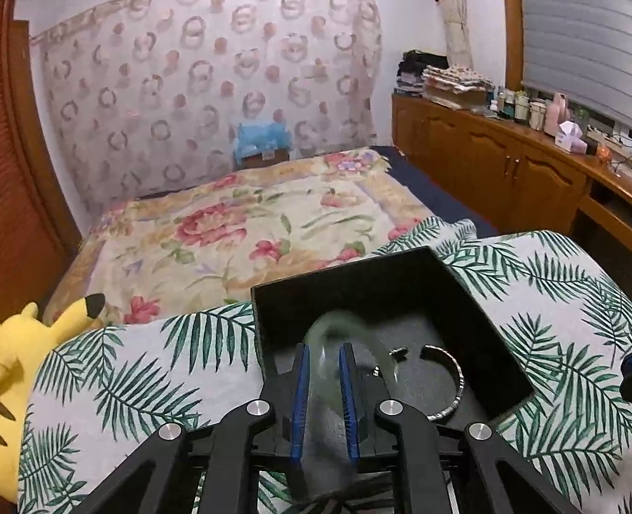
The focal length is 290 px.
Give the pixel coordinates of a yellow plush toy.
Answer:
(7,374)

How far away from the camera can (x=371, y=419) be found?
72mm

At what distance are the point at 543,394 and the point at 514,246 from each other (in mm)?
181

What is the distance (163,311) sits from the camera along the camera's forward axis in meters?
0.61

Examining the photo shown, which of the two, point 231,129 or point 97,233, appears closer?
point 97,233

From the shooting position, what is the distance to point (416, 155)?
182.0cm

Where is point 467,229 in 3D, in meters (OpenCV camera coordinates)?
(0.416, -0.084, 0.718)

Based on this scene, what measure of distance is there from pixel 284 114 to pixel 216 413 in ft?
6.29

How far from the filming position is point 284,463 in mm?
61

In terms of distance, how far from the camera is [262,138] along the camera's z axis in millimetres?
1752

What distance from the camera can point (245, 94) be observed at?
5.318 feet

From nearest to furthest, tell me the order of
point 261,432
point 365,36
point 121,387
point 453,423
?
point 261,432, point 453,423, point 121,387, point 365,36

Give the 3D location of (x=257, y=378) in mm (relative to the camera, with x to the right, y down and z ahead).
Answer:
(-42, 85, 188)

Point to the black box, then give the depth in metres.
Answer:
[350,284], 0.192 metres

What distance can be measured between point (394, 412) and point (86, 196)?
90.33 inches

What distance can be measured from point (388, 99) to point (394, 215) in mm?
1470

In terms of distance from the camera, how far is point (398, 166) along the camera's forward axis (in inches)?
47.62

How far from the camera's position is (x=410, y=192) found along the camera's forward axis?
39.96 inches

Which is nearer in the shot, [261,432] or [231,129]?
[261,432]
